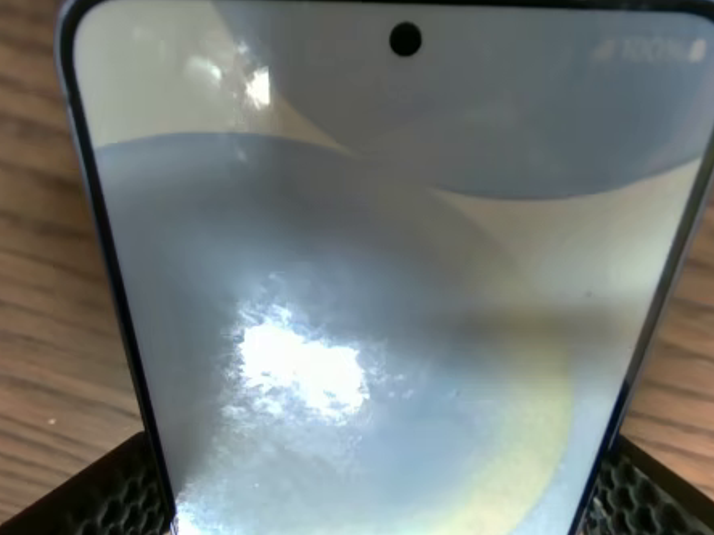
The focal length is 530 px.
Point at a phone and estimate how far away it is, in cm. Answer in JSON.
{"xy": [399, 167], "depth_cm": 6.3}
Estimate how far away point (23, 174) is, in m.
0.074
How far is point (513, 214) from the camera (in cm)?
6.5
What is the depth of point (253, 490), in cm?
8.8
